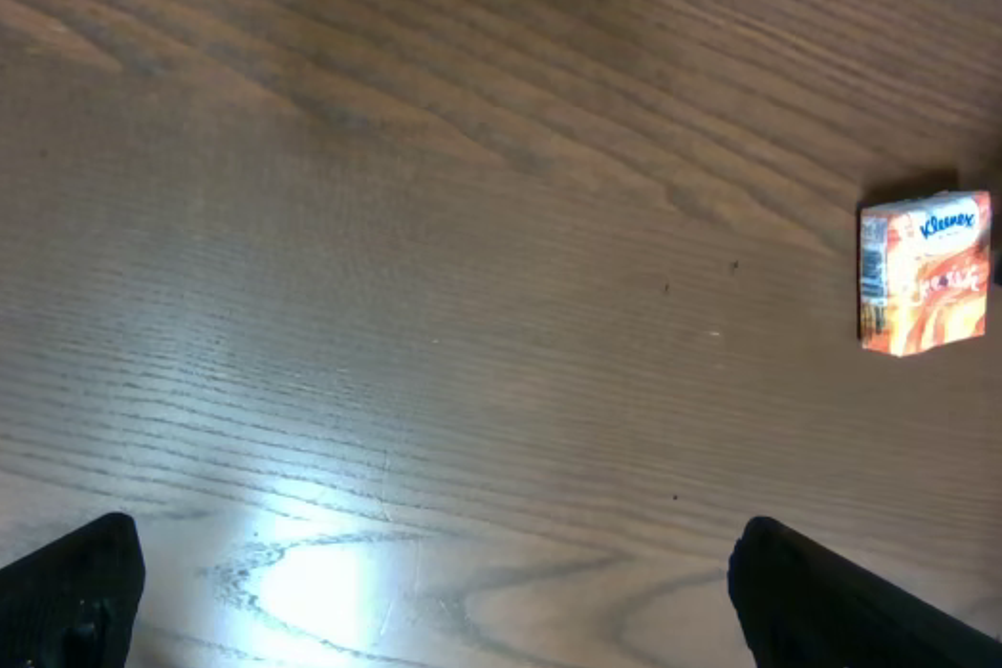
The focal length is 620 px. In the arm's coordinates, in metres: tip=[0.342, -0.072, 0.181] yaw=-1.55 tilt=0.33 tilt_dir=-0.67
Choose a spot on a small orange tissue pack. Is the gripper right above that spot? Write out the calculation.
Small orange tissue pack: at (922, 251)
Where the gripper would land: (338, 322)
Error right in the image ≈ 0.283 m
Error up in the image ≈ 0.032 m
Image right, in the arm's axes = (cos(yaw), sin(yaw)) = (cos(-1.55), sin(-1.55)) = (0.021, -1.000)
Image up, in the arm's axes = (-sin(yaw), cos(yaw)) = (1.000, 0.021)
Move = error right · image right + error up · image up = 0.283 · (0.021, -1.000) + 0.032 · (1.000, 0.021) = (0.038, -0.282) m
Goal = tip + move = (0.342, -0.072) + (0.038, -0.282) = (0.380, -0.354) m
Distance to move = √(0.038² + (-0.282)²) = 0.285 m
Lined up (within 0.02 m)? 0.285 ≥ 0.02, so no
